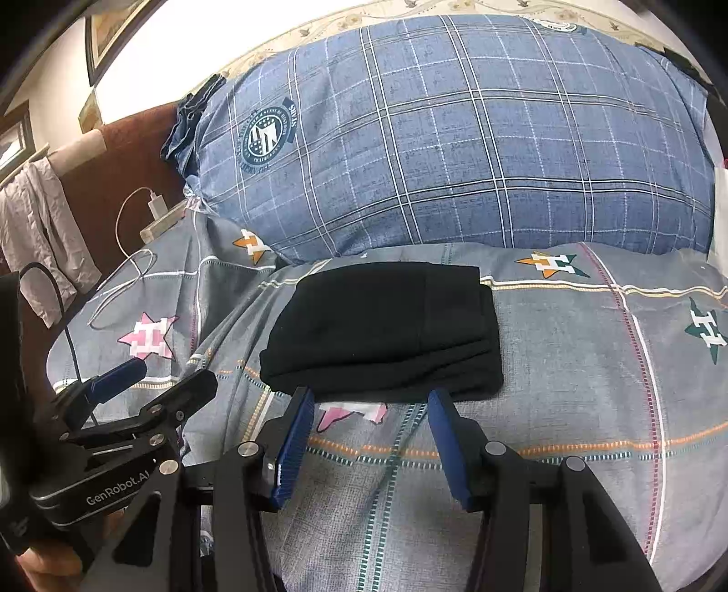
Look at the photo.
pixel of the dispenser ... no dispenser in view
pixel of the pants ... (387, 333)
